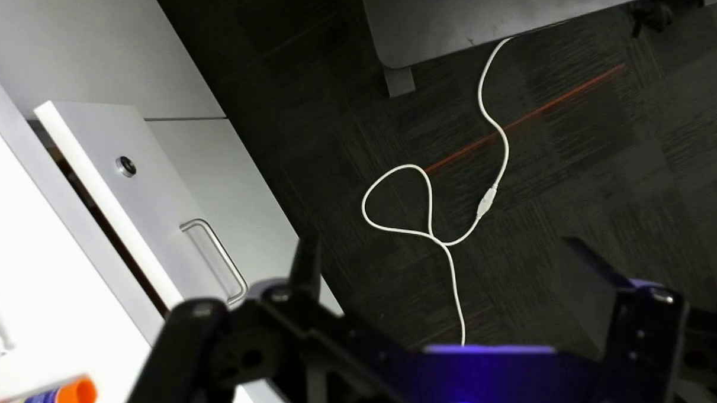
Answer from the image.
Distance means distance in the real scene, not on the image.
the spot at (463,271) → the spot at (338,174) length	482 millimeters
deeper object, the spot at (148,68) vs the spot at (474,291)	the spot at (474,291)
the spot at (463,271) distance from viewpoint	1315 millimeters
